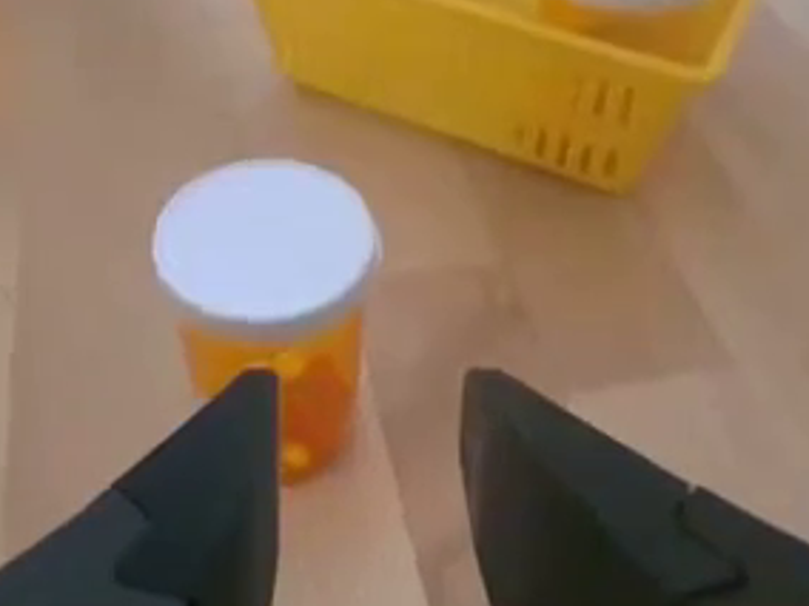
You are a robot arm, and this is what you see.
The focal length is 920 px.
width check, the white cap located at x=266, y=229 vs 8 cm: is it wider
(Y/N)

N.

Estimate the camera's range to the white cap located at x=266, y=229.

Approx. 18.1 cm.

